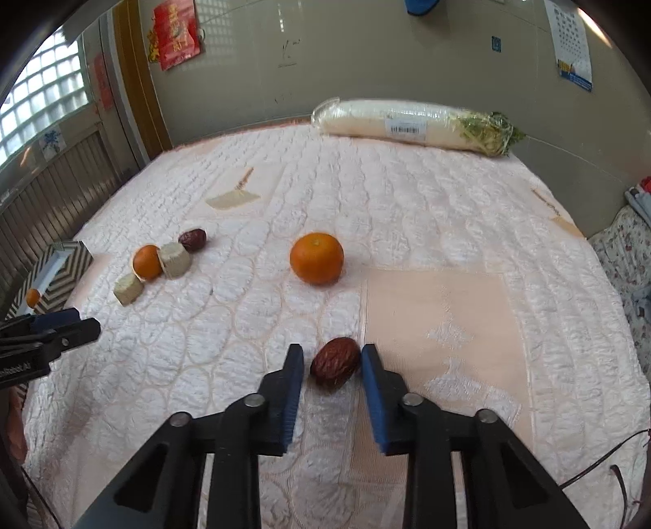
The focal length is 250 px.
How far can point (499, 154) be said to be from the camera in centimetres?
27.4

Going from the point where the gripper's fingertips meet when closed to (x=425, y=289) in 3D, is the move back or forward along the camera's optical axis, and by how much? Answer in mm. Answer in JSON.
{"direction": "forward", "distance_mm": 23}

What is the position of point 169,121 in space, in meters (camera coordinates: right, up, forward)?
(-0.537, 0.573, 0.584)

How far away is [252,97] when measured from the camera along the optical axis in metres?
0.54

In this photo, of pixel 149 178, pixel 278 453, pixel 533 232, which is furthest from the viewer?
pixel 149 178

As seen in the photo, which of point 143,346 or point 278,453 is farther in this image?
point 143,346

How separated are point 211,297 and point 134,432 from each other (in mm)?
113

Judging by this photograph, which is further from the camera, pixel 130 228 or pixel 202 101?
pixel 202 101

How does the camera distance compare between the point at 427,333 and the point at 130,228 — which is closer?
the point at 427,333

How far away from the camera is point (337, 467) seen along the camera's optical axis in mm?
93

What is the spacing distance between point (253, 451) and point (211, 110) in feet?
2.80

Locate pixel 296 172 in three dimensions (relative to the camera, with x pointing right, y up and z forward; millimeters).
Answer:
(-37, 144, 286)

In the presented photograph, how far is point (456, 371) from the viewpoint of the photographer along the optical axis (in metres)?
0.12

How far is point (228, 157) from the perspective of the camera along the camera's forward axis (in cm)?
37.5

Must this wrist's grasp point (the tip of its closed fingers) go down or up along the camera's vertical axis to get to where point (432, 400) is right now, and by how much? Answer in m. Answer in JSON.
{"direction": "down", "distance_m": 0.019}

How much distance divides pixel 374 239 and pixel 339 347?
10.2 cm

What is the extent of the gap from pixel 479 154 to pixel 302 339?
0.38m

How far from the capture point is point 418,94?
0.48m

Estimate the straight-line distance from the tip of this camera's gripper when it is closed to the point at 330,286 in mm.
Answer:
51

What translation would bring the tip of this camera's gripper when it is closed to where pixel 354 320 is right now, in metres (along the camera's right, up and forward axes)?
(0.015, 0.019, 0.015)

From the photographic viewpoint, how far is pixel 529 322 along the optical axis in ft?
0.41

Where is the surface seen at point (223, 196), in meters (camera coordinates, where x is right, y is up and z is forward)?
(-0.123, 0.111, 0.268)

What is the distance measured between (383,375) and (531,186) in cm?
33.9

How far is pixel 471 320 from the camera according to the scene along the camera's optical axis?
0.13 m

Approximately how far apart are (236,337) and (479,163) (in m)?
0.36

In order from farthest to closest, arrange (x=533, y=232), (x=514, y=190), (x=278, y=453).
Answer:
(x=514, y=190)
(x=533, y=232)
(x=278, y=453)

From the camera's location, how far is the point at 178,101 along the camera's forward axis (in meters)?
0.53
